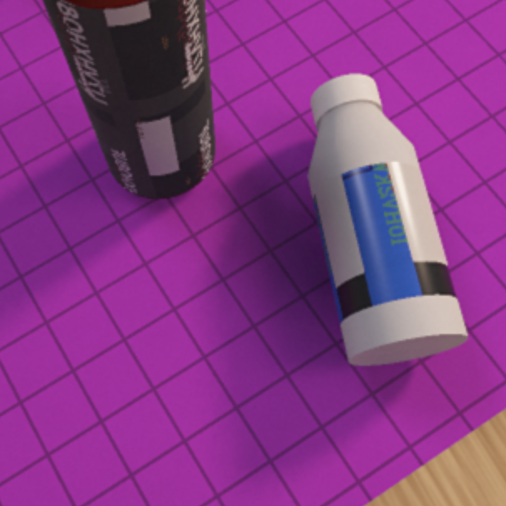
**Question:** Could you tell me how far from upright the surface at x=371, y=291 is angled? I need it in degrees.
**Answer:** 55

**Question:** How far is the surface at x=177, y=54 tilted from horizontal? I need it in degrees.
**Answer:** 90

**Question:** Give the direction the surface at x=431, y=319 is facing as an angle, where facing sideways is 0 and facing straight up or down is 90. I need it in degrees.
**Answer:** 77

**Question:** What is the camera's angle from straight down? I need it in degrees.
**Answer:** 21

